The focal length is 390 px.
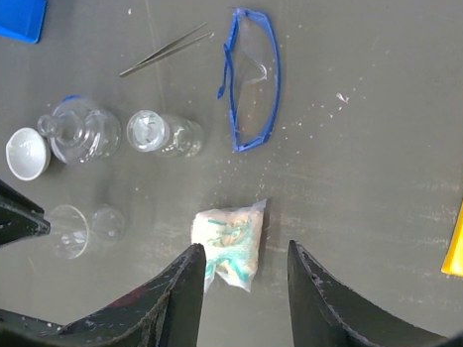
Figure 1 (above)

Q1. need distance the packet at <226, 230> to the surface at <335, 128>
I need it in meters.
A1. about 0.154 m

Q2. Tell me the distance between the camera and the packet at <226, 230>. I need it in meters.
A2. about 0.405 m

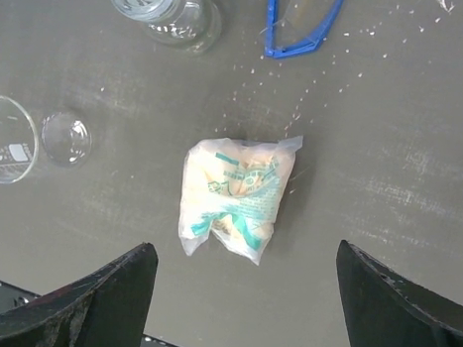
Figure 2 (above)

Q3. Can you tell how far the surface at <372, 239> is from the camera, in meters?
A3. about 0.284 m

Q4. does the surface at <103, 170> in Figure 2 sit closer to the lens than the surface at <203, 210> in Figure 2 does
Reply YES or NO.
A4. NO

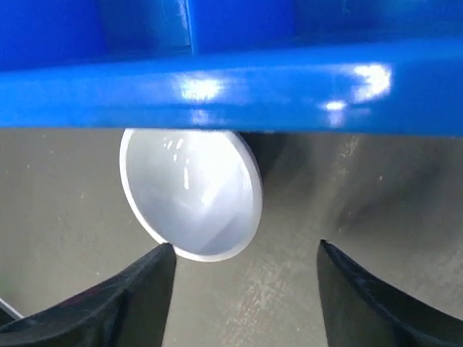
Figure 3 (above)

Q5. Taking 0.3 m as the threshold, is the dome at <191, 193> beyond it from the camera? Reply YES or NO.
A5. NO

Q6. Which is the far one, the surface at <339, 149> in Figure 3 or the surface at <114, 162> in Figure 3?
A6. the surface at <114, 162> in Figure 3

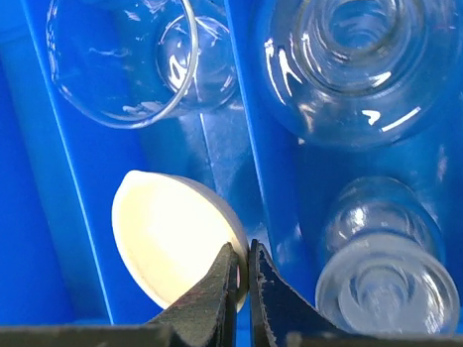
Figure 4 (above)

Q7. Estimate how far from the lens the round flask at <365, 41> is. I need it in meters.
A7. about 0.124 m

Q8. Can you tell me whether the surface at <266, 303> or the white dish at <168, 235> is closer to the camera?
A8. the surface at <266, 303>

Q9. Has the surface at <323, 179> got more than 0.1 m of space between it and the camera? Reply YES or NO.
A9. YES

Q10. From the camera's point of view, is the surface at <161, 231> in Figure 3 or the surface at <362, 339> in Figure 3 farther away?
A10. the surface at <161, 231> in Figure 3

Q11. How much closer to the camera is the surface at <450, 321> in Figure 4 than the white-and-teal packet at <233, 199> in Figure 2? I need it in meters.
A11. 0.167 m

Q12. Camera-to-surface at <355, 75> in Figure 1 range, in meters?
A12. about 0.389 m

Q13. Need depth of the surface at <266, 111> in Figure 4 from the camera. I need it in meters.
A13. about 0.157 m

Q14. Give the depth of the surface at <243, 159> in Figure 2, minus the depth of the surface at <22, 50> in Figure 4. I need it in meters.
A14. 0.045 m

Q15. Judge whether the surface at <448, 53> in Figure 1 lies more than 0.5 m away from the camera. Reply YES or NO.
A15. NO

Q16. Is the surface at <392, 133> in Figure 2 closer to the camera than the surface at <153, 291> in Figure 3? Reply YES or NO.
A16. NO

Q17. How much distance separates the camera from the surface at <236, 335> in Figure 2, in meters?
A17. about 0.314 m

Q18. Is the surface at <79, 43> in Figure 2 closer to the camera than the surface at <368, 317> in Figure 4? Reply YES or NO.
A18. NO

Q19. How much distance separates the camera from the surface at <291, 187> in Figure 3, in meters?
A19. about 0.154 m

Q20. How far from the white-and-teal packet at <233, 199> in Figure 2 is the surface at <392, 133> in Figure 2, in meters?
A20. about 0.124 m

